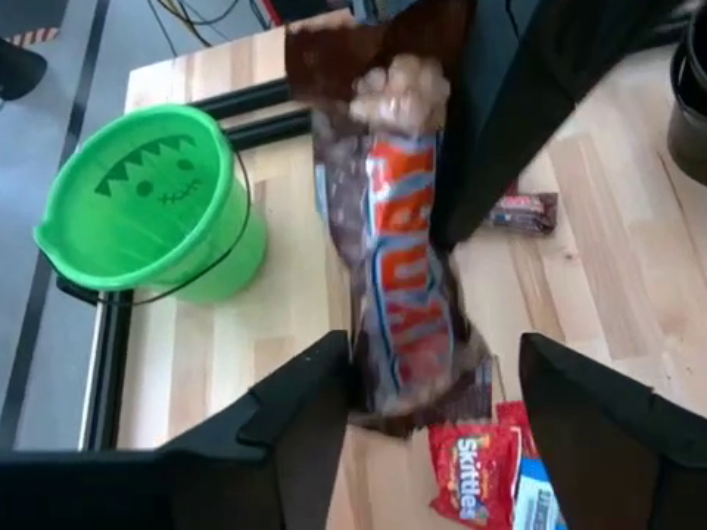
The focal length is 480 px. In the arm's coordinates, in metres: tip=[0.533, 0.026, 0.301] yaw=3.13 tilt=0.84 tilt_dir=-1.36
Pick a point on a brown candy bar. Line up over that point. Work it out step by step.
Brown candy bar: at (404, 265)
Where the gripper would land: (437, 353)
Offset right in the picture ≈ -0.001 m
Offset up in the picture ≈ 0.007 m
Picture right, in the arm's axes = (cos(yaw), sin(yaw)) = (cos(3.13), sin(3.13)) = (-1.000, 0.012)
Picture up, in the arm's axes = (-sin(yaw), cos(yaw)) = (-0.012, -1.000)
Move = offset right · picture right + offset up · picture up = -0.001 · (-1.000, 0.012) + 0.007 · (-0.012, -1.000) = (0.001, -0.007) m
New position = tip + move = (0.533, 0.026) + (0.001, -0.007) = (0.534, 0.019) m
Length of the move = √(0.001² + (-0.007)²) = 0.007 m
Lined up already (within 0.02 m)? 0.007 < 0.02, so yes
